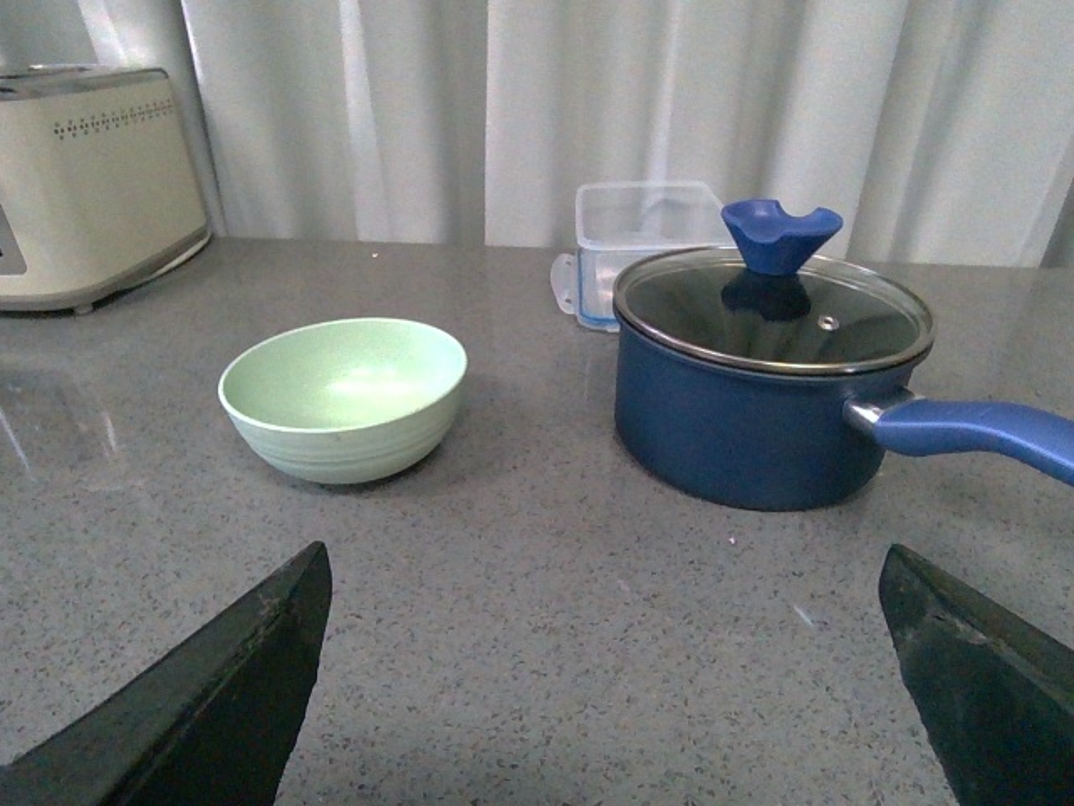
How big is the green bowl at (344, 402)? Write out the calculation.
Actual span ≈ 12.4 cm
Opposite edges: (220, 401), (460, 401)
Span in the image = 460 - 220 = 240 px
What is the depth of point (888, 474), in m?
0.382
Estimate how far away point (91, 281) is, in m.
0.576
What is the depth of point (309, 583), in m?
0.091
